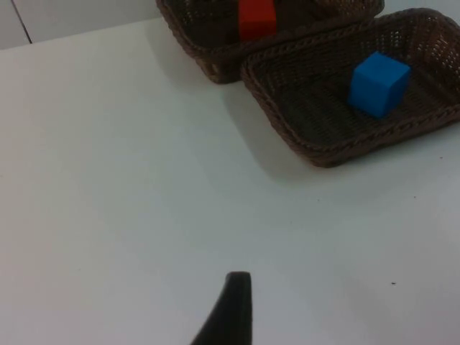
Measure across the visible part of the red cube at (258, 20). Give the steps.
Actual span ≈ 4.9 cm
Edges: (238, 20), (275, 20)
Span in pixels = 275 - 238 = 37 px
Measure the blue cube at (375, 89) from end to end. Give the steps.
Actual span ≈ 7.0 cm
Edges: (366, 112), (390, 57)
Span in pixels = √((390 - 366)² + (112 - 57)²) = 60 px
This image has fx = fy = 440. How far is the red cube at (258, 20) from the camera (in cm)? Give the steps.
Distance = focal length × actual span / span in pixels = 440 × 4.9 / 37 = 58.3 cm
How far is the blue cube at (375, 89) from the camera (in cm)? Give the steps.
Distance = focal length × actual span / span in pixels = 440 × 7.0 / 60 = 51.3 cm
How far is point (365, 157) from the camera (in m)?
0.524
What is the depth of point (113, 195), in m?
0.503
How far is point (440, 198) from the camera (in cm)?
48.3
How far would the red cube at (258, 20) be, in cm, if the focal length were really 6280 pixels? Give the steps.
Distance = focal length × actual span / span in pixels = 6280 × 4.9 / 37 = 831.7 cm
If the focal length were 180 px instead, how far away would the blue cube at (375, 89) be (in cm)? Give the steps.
Distance = focal length × actual span / span in pixels = 180 × 7.0 / 60 = 21.0 cm
